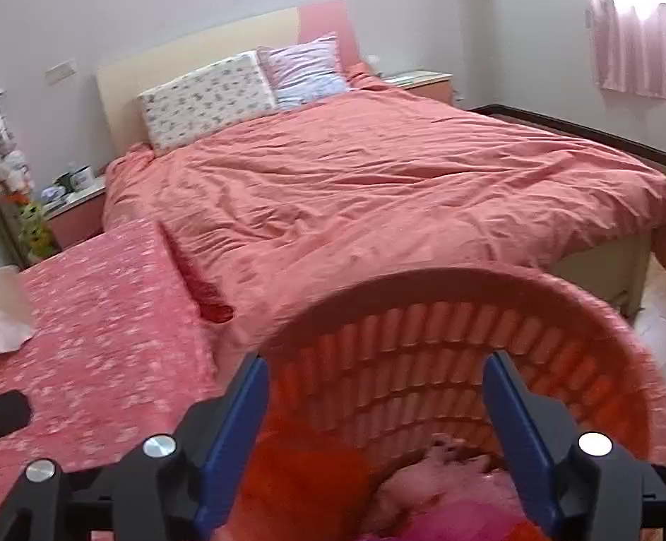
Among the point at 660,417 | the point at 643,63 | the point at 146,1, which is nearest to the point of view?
the point at 660,417

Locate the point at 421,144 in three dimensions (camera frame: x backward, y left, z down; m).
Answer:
(-1.318, -0.276, -0.400)

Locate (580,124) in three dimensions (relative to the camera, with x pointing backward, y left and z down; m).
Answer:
(-2.312, -1.545, -0.922)

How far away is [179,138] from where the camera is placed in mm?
2021

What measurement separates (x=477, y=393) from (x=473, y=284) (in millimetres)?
119

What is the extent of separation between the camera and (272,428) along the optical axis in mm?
292

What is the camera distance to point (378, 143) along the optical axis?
143.4 centimetres

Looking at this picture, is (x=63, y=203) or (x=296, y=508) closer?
(x=296, y=508)

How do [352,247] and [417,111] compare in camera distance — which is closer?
[352,247]

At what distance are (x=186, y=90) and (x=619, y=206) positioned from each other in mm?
2017

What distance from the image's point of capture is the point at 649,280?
1202 mm

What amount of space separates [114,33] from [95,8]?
0.205 m

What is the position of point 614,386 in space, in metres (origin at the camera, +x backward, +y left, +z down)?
(-0.223, -0.174, 0.075)

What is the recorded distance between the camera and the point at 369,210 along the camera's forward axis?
98.1 cm

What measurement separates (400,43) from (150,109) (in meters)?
1.640

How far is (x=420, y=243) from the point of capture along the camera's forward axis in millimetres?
782

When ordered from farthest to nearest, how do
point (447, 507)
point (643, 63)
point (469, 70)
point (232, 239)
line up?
point (469, 70), point (643, 63), point (232, 239), point (447, 507)

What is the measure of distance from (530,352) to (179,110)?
213.7 cm

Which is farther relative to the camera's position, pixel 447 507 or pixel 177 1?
pixel 177 1

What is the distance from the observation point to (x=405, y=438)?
414 millimetres

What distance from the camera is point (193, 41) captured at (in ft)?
6.739

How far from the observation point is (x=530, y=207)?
80.8 centimetres

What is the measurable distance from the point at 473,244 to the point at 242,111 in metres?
1.705
